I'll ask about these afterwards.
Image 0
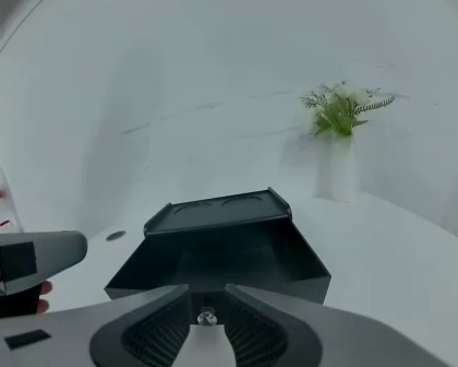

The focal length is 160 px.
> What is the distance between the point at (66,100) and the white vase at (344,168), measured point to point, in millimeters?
923 millimeters
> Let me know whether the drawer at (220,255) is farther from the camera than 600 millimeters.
No
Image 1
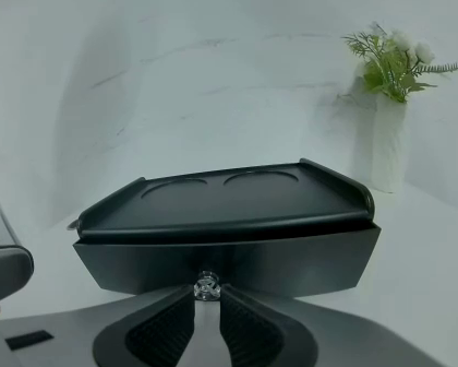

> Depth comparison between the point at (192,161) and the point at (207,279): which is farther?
The point at (192,161)
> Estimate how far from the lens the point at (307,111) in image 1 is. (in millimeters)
307 millimeters
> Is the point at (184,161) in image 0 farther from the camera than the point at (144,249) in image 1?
Yes
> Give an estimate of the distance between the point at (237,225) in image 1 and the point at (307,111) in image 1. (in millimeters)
300 millimeters
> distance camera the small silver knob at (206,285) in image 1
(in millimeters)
99 millimeters
